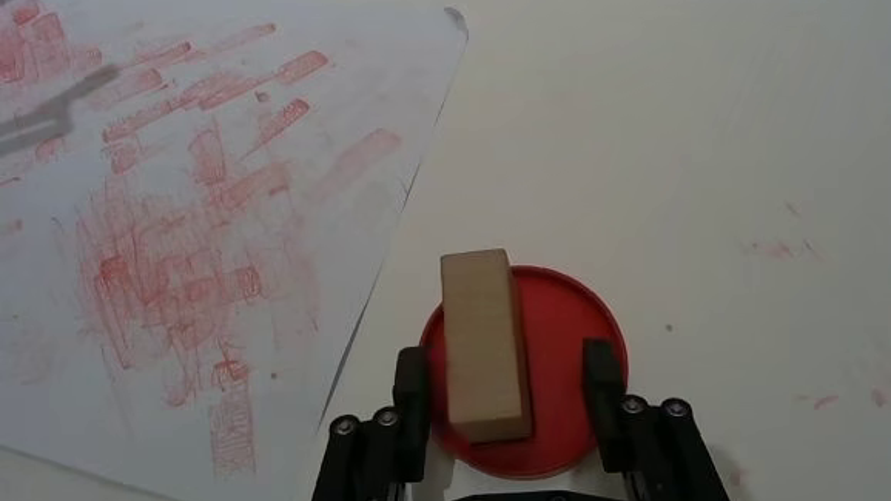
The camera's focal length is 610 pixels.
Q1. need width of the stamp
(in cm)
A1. 1.9

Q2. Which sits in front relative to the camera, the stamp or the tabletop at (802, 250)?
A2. stamp

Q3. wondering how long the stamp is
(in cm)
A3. 4.9

